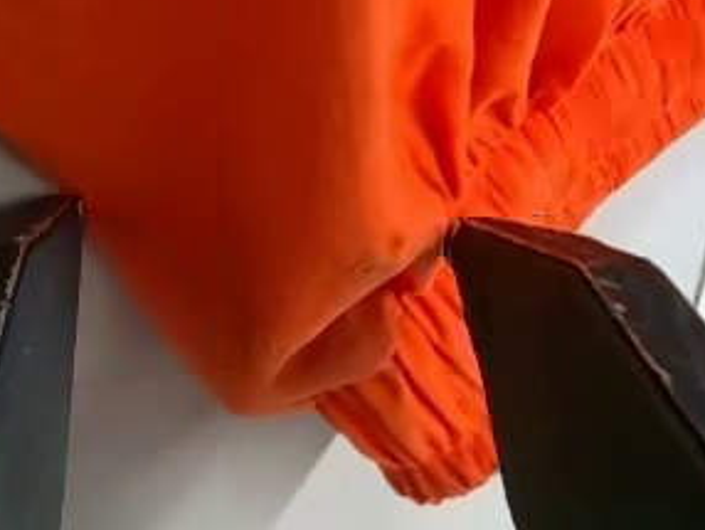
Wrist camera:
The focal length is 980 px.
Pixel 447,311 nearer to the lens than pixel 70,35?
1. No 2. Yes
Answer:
1
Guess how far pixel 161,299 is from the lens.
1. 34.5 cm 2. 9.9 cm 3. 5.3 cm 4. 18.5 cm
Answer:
2
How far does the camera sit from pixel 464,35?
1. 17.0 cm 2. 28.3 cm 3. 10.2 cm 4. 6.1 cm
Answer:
3
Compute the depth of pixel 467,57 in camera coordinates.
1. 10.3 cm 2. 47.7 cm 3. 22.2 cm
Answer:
1
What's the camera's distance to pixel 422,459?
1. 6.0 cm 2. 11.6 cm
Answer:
2
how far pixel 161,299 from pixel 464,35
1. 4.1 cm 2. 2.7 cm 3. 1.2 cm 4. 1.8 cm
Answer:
1
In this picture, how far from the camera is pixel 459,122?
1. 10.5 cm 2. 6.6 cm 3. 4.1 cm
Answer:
1
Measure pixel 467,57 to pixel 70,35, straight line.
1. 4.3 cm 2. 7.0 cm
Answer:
1
